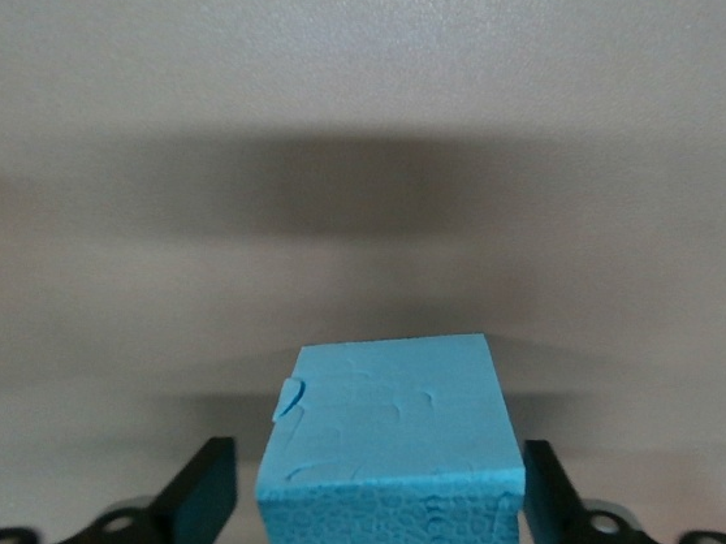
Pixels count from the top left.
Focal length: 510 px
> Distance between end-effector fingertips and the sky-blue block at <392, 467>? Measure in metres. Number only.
0.061
